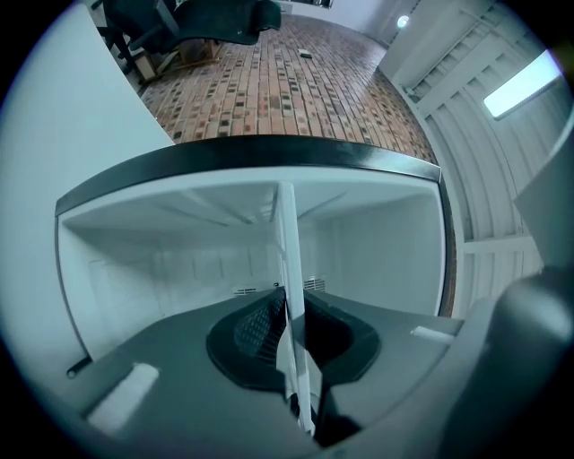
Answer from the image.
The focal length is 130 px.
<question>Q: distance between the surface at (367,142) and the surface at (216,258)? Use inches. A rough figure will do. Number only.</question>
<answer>32</answer>
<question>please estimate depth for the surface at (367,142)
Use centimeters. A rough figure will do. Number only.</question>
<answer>59</answer>
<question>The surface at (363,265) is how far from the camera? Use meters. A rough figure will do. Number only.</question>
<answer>0.20</answer>
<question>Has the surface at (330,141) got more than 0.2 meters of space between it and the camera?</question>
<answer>No</answer>
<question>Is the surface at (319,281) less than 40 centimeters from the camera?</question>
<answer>Yes</answer>
